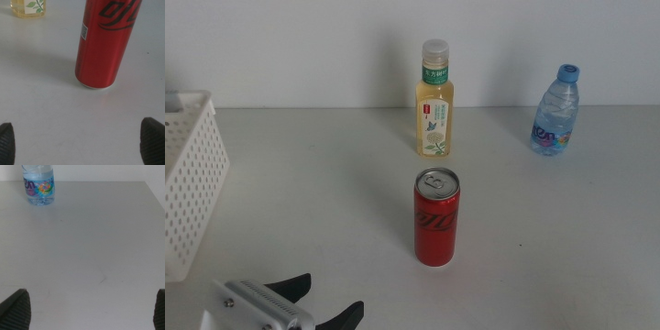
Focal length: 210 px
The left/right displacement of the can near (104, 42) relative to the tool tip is 32 mm to the right.
